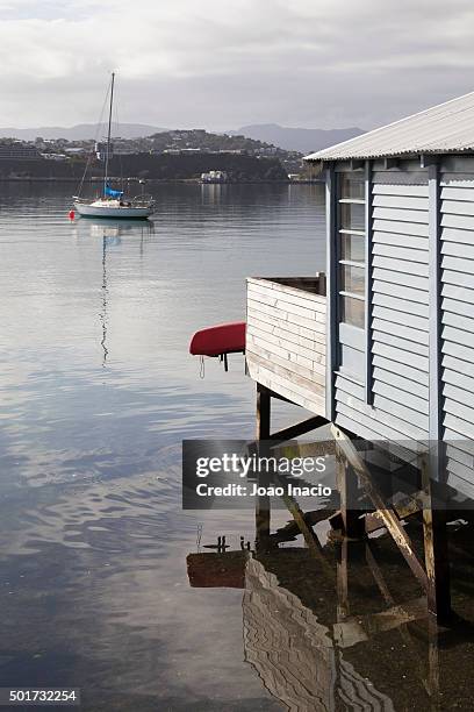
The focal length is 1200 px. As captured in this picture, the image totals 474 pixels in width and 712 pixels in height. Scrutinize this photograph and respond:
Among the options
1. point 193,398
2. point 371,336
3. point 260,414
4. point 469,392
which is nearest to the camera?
point 469,392

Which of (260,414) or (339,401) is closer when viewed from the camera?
(339,401)

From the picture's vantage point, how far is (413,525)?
55.9 feet

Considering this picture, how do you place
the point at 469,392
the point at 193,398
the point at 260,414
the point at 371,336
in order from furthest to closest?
the point at 193,398
the point at 260,414
the point at 371,336
the point at 469,392

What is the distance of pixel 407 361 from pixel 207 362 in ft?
55.7

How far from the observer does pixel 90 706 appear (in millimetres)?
11555

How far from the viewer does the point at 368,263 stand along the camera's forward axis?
45.0 feet

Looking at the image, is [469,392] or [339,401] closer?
[469,392]

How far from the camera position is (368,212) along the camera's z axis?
13547 mm

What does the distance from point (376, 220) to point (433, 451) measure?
2.72 metres

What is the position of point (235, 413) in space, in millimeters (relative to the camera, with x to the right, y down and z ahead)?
(-35, 1139, 23750)

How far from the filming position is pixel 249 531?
1708 cm

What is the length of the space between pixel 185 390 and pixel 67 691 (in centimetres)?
1451

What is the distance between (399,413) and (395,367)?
513 millimetres

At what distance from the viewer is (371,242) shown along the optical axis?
1363cm

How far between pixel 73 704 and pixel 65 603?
2.68 metres

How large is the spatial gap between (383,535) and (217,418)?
722cm

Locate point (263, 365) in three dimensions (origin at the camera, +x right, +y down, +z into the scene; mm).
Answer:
(387, 146, 17750)

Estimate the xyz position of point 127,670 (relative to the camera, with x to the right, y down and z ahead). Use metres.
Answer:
(-1.13, 3.23, 12.34)

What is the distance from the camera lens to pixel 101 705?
11.6 metres

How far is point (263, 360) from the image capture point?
58.2ft

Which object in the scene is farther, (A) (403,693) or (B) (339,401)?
(B) (339,401)

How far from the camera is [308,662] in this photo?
12703 mm
